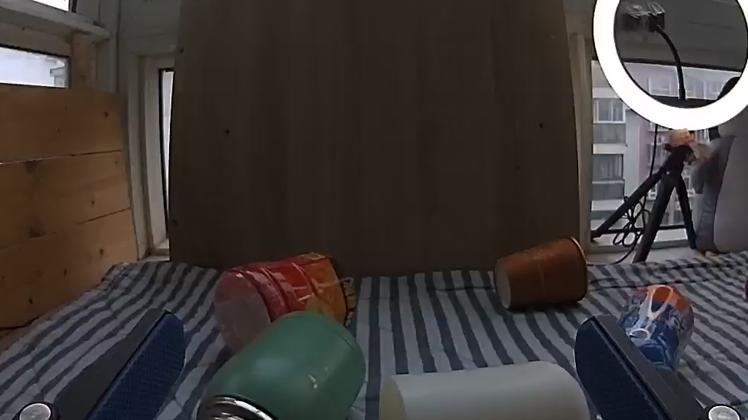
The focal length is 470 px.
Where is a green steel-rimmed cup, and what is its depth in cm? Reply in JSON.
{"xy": [284, 403], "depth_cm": 21.7}
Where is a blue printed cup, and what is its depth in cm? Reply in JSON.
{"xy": [656, 326], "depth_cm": 27.0}
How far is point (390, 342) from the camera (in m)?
0.405
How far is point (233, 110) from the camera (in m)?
0.619
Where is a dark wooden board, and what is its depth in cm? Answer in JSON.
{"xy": [372, 127], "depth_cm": 60.7}
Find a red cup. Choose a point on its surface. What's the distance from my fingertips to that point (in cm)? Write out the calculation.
Where the fingertips would meet: pixel (379, 298), depth ≈ 13.1 cm
Red cup: pixel (280, 295), depth ≈ 34.9 cm
Forward = object depth − fingertip depth = 34.9 − 13.1 = 21.8 cm
Right of the fingertips ≈ -7.7 cm
Down from the fingertips ≈ 5.8 cm
Total distance = √(forward² + right² + down²) = √(21.8² + (-7.7)² + 5.8²) = 23.8 cm
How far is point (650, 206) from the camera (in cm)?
60.9
